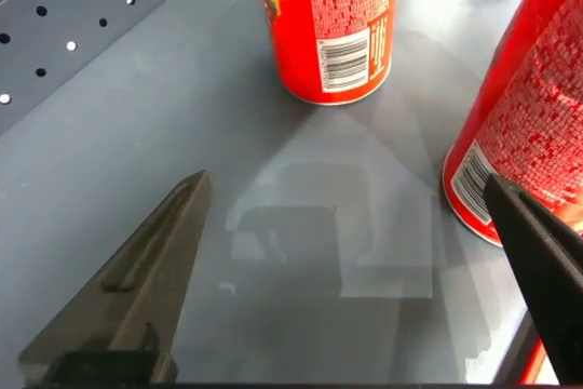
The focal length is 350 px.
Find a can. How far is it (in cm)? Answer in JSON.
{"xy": [331, 34], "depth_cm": 15.9}
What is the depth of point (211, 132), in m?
0.201
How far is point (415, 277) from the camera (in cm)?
15.5
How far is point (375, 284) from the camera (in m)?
0.155
